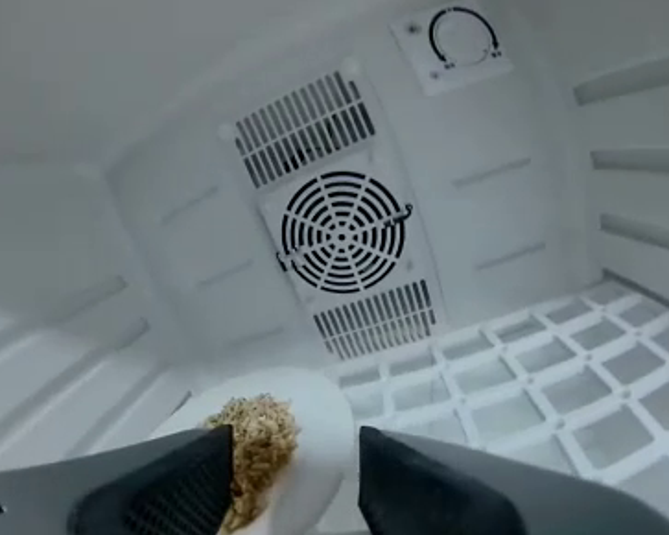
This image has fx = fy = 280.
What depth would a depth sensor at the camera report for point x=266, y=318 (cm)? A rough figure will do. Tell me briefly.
Around 21 cm.

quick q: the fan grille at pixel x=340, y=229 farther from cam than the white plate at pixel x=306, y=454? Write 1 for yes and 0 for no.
1

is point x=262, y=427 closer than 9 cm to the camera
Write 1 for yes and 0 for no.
0

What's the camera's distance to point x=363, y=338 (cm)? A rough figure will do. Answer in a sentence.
It's about 21 cm away.

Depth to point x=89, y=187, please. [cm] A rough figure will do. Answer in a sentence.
Point x=89, y=187 sits about 17 cm away.

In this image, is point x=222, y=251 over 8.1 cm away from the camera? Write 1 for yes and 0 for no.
1

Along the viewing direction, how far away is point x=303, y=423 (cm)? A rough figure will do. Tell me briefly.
14 cm, roughly.

